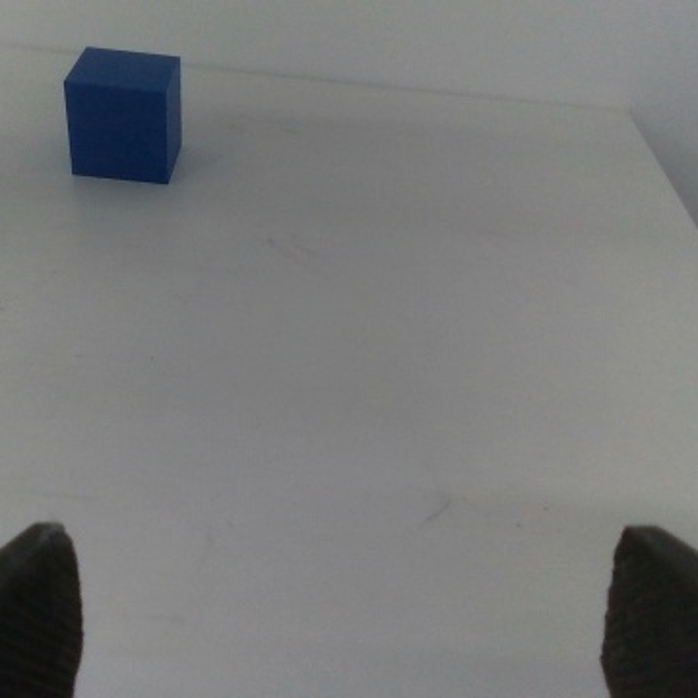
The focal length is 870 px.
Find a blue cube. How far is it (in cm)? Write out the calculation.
Position in the image: (123, 84)
Opposite edges: (116, 177), (128, 53)
Span in pixels = √((128 - 116)² + (177 - 53)²) = 125 px
True span ≈ 6.5 cm
Depth = focal length × true span / span in pixels = 870 × 6.5 / 125 = 45.2 cm
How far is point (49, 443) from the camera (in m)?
0.317
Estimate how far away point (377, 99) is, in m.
0.599
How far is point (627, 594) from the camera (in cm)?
11.2
